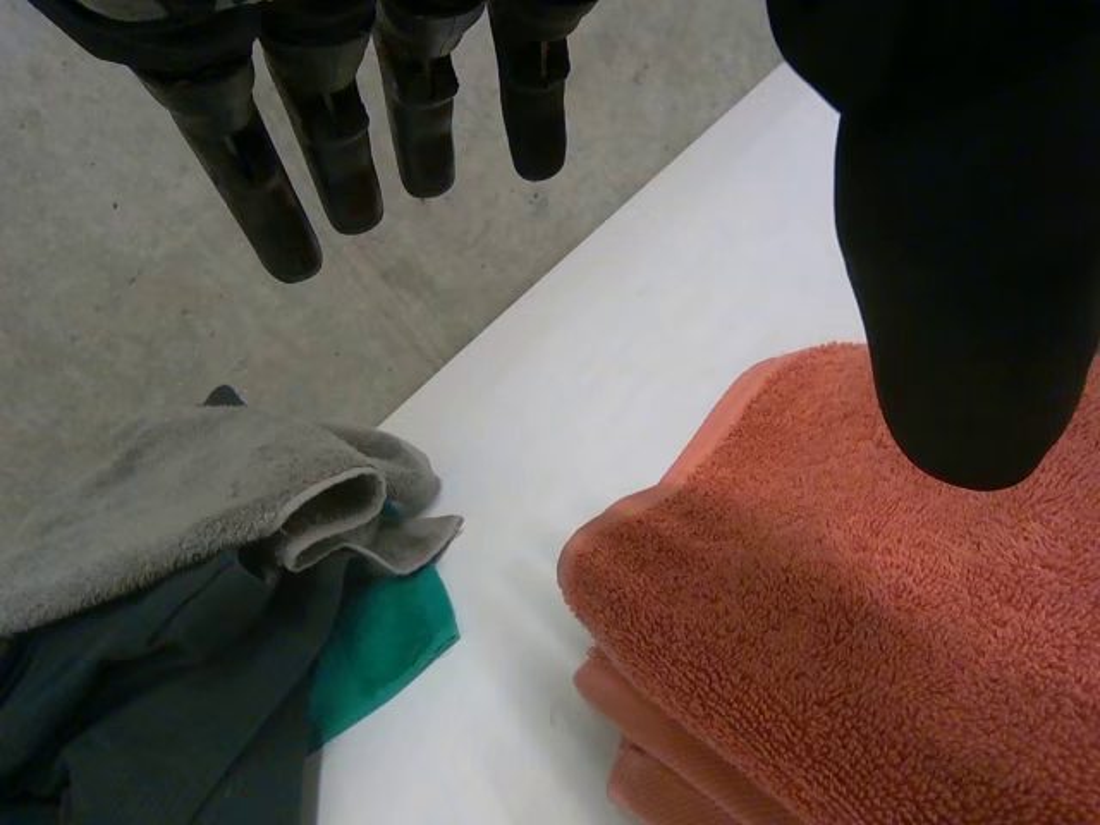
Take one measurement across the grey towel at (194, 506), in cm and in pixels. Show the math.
Real span ≈ 26.5 cm
Opposite edges: (18, 533), (431, 470)
Span in pixels = √((431 - 18)² + (533 - 470)²) = 418 px
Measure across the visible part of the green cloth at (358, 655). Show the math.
Real span ≈ 8.6 cm
Opposite edges: (311, 693), (443, 589)
Span in pixels = √((443 - 311)² + (693 - 589)²) = 168 px
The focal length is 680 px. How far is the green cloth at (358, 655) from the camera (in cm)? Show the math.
Depth = focal length × real span / span in pixels = 680 × 8.6 / 168 = 34.8 cm
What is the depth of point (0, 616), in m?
0.334
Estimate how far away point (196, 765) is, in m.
0.296
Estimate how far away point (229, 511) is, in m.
0.332
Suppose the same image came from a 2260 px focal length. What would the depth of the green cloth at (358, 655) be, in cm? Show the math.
Depth = focal length × real span / span in pixels = 2260 × 8.6 / 168 = 115.7 cm
